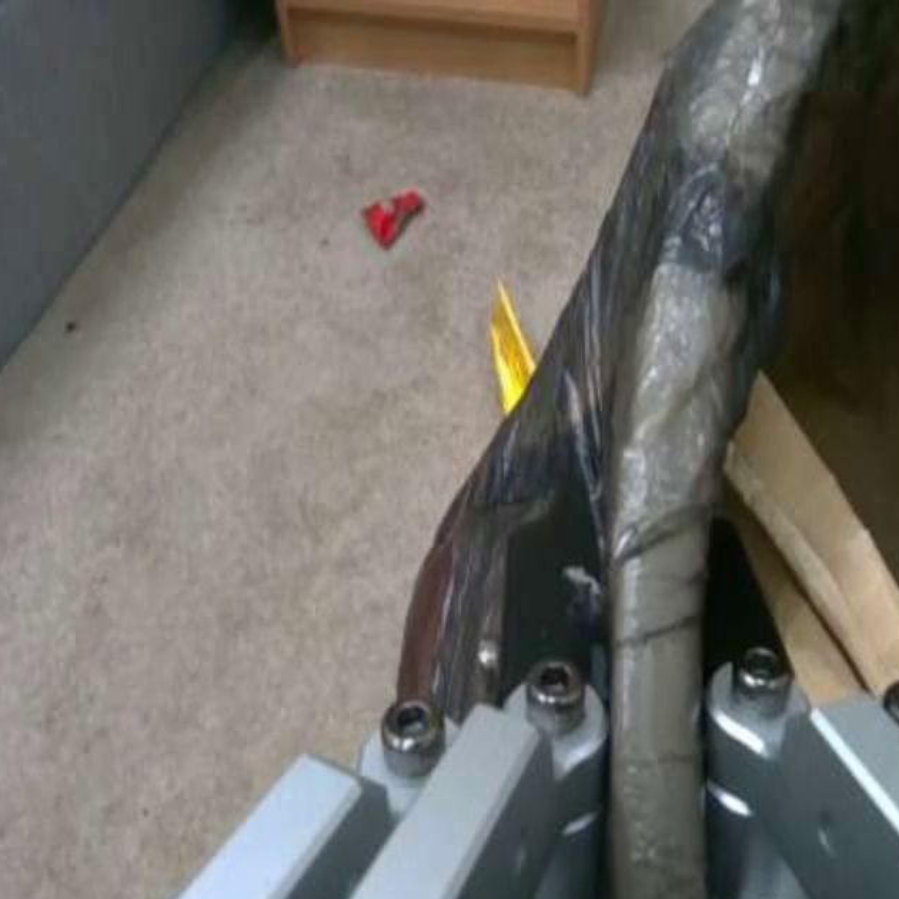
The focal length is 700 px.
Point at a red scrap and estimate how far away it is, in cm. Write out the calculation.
Pixel: (385, 216)
Opposite edges: (371, 233), (412, 192)
Apparent size = sqrt((412 - 371)^2 + (233 - 192)^2) = 58 px
Real size: about 6.3 cm
Distance = focal length * real size / apparent size = 700 * 6.3 / 58 = 76.0 cm
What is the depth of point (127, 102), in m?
0.72
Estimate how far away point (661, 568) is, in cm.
9.5
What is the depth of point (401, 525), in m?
0.52
